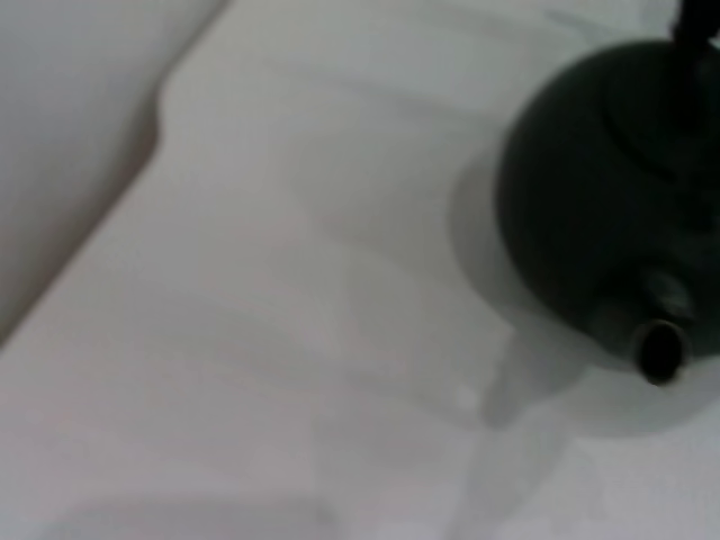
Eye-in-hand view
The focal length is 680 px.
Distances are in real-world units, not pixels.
the spot at (216,30) distance from the spot at (87,120) ... 98 mm
more distant: the spot at (168,204) or the teapot located at (608,203) ... the spot at (168,204)
spout pixel ... (660,350)
